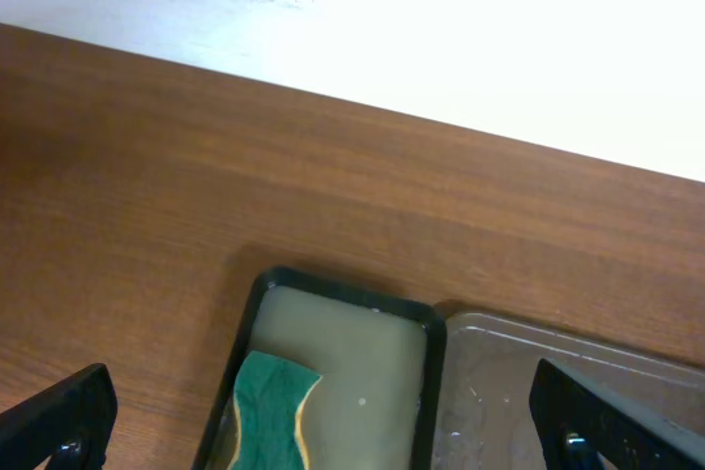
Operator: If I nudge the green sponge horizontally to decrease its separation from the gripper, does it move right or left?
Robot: Right
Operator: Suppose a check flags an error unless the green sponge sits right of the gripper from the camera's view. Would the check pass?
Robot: No
